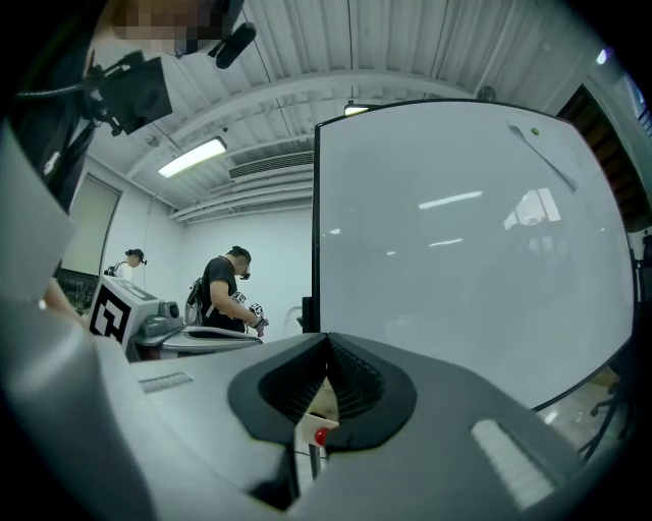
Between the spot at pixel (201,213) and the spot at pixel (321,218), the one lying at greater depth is the spot at pixel (201,213).
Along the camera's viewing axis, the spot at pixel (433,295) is 23.8 cm out.
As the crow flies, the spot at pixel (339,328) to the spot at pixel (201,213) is 319.0 cm.
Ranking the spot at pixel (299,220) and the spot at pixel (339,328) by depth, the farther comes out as the spot at pixel (299,220).
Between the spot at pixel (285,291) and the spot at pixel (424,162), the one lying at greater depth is the spot at pixel (285,291).
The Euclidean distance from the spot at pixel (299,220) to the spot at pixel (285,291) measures 115.2 cm.
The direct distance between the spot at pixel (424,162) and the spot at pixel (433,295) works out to 28.5 cm.
